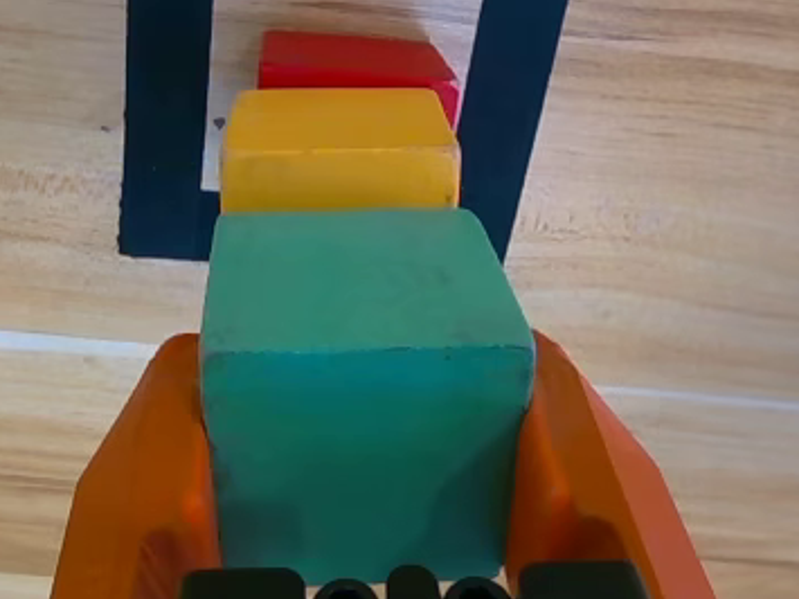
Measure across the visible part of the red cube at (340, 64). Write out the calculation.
Physical size ≈ 4.3 cm
Edges: (262, 49), (456, 87)
Size in pixels = √((456 − 262)² + (87 − 49)²) = 198 px
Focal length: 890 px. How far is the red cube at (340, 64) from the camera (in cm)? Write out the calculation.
Depth = focal length × physical size / size in pixels = 890 × 4.3 / 198 = 19.3 cm
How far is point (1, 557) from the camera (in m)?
0.285
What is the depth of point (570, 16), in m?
0.207
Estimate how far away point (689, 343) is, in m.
0.249
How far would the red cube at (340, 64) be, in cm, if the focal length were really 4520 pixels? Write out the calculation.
Depth = focal length × physical size / size in pixels = 4520 × 4.3 / 198 = 98.2 cm
